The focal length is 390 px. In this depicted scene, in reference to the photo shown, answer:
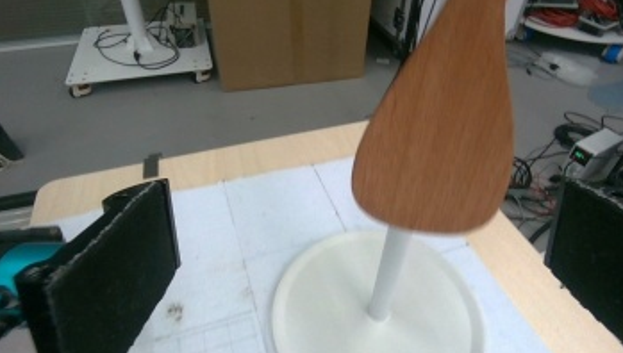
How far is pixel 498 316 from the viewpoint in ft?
1.288

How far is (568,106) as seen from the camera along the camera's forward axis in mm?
1889

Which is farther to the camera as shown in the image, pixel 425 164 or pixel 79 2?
pixel 79 2

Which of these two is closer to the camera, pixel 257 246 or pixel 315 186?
pixel 257 246

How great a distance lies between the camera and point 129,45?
204.7 cm

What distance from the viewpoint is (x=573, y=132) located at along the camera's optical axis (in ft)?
5.597

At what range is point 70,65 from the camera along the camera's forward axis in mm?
2068

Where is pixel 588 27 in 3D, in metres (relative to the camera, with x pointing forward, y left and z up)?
(2.187, -1.593, 0.858)

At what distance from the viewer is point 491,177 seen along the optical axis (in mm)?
182

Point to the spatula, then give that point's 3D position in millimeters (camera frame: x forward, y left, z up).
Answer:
(441, 132), at (172, -58, 20)

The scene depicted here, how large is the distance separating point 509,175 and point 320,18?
68.77 inches

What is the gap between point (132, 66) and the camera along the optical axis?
1894 millimetres

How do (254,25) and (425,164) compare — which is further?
(254,25)

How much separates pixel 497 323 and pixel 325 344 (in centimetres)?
17.7

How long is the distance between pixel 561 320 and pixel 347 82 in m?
1.701

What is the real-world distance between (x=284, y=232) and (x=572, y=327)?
1.076ft

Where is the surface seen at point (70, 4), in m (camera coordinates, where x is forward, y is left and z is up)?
(2.160, 1.332, 0.953)

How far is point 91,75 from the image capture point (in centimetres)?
182.1
